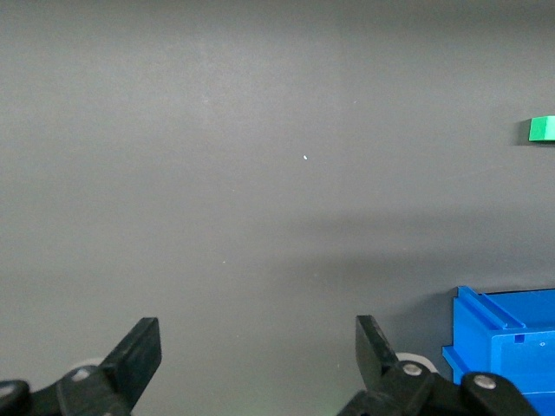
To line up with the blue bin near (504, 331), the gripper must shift right.
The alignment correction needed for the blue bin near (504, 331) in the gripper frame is 0.302 m right and 0.118 m down.
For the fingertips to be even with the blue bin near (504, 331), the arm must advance 0.262 m.
